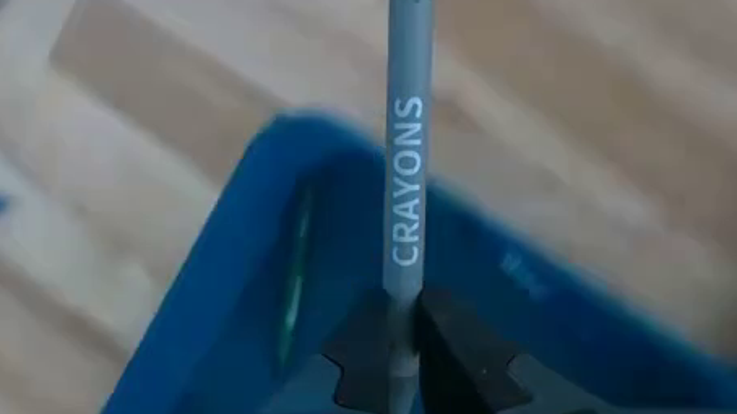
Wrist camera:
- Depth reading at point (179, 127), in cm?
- 21.9 centimetres.
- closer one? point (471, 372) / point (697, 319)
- Point (471, 372).
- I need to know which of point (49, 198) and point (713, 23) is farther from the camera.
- Point (49, 198).
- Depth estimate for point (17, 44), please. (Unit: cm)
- 21.7 centimetres.
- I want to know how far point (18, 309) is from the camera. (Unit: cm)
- 24.1 centimetres.
